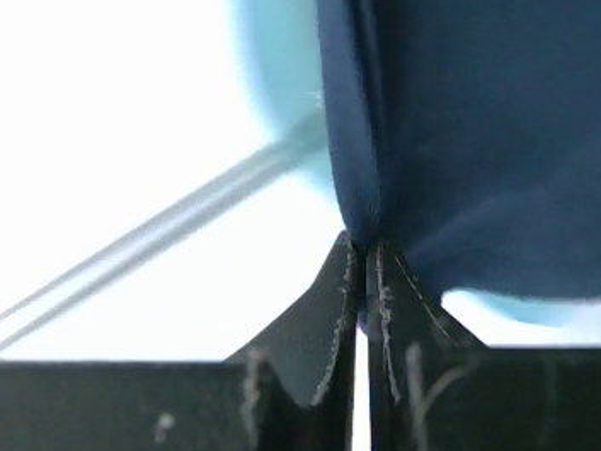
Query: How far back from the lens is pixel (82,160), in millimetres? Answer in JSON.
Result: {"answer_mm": 572}
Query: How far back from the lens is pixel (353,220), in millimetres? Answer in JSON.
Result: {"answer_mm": 151}
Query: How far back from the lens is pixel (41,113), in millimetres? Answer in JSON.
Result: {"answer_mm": 530}
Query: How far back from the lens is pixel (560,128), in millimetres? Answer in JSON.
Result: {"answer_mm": 196}
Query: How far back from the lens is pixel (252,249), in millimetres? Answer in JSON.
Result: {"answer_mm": 625}
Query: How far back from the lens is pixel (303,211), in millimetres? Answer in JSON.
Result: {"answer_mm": 649}
